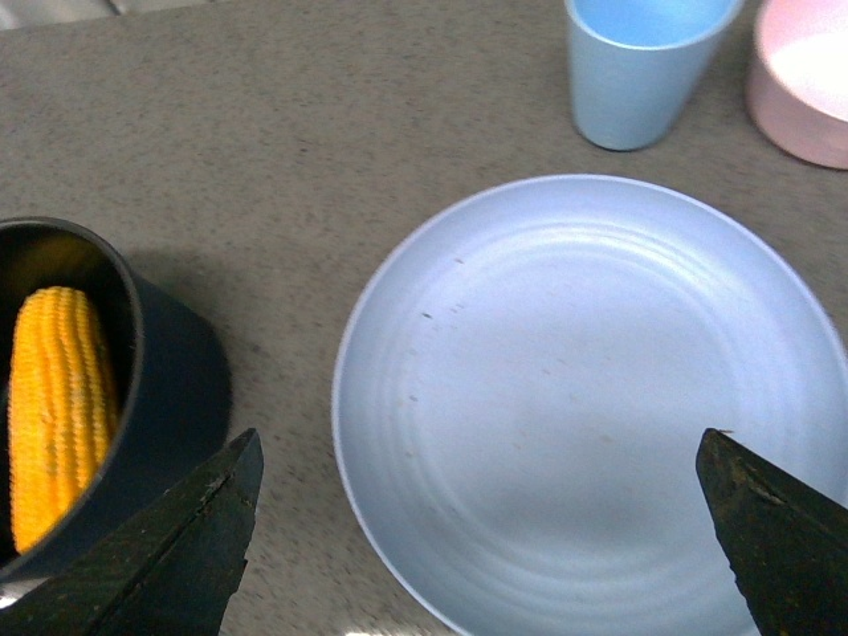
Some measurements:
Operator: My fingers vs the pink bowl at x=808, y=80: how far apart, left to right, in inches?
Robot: right: 8.3 inches
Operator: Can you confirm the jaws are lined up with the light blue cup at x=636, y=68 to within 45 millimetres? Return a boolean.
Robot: false
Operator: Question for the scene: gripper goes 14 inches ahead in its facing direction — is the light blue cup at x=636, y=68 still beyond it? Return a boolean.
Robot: false
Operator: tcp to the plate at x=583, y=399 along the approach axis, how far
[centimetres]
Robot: 12.6 centimetres
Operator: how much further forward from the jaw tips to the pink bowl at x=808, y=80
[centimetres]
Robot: 25.4 centimetres
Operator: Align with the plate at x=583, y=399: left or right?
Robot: right
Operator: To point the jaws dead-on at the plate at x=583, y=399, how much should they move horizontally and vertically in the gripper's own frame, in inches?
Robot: right: 2.7 inches, down: 3.5 inches
